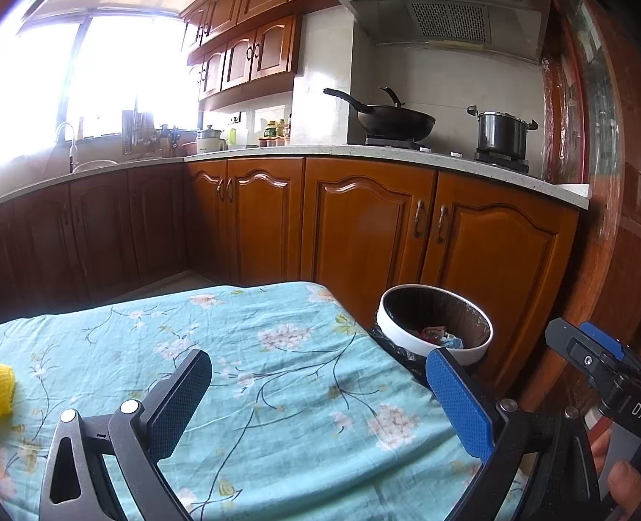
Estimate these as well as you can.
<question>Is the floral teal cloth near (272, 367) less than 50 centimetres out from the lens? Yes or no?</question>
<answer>yes</answer>
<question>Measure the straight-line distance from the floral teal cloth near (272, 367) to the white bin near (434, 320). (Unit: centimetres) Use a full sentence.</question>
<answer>The estimated distance from the white bin near (434, 320) to the floral teal cloth near (272, 367) is 34.4 centimetres.</answer>
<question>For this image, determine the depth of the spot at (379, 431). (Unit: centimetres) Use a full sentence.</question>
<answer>The camera sees the spot at (379, 431) at a depth of 22.3 centimetres.</answer>
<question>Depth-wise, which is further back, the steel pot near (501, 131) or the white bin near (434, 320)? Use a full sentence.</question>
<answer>Between the white bin near (434, 320) and the steel pot near (501, 131), the one that lies farther from the camera is the steel pot.</answer>
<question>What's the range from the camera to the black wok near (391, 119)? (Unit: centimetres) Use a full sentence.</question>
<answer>The distance from the camera to the black wok near (391, 119) is 85.7 centimetres.</answer>
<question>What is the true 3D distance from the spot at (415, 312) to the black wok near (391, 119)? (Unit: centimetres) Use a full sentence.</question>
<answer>Measured point to point, the spot at (415, 312) and the black wok near (391, 119) are 72.3 centimetres apart.</answer>
